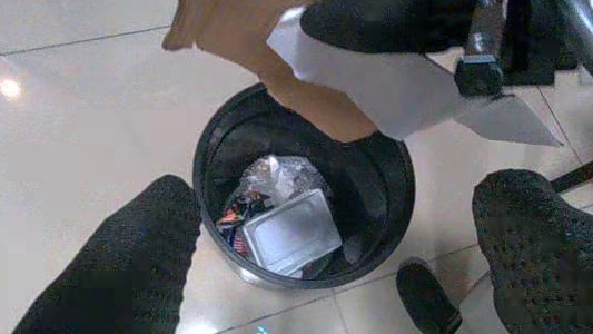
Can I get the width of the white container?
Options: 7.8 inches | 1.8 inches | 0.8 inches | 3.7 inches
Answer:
3.7 inches
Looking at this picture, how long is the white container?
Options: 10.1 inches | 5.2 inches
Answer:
5.2 inches
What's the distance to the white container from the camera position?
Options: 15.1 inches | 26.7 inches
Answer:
26.7 inches
